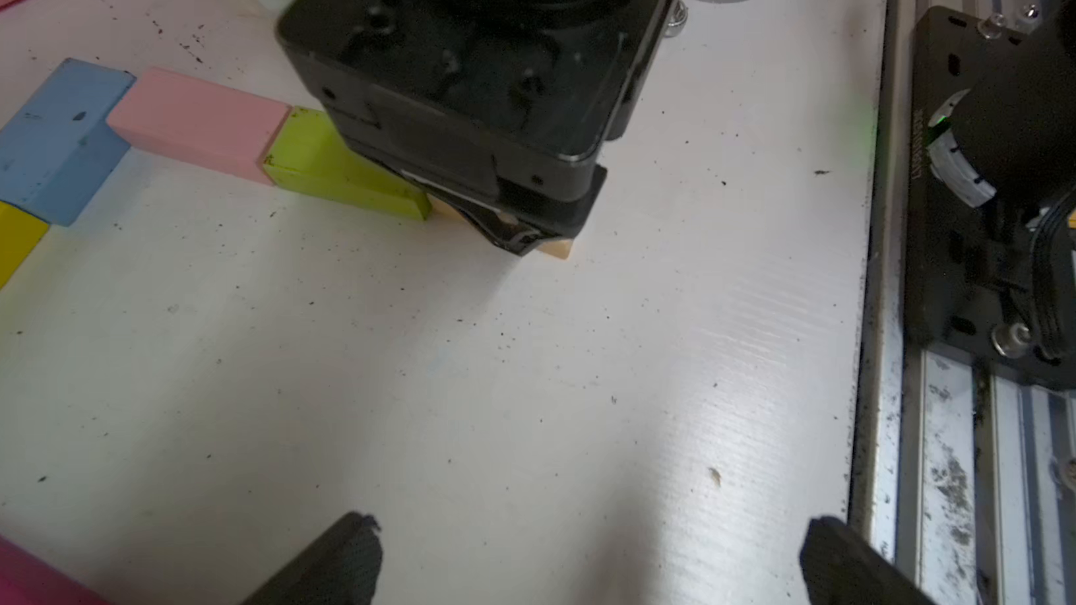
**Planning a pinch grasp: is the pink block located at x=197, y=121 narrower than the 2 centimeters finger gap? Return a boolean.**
false

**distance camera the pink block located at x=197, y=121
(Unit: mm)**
That's 172 millimeters.

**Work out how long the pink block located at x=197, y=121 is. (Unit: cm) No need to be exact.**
I'd guess 6 centimeters.

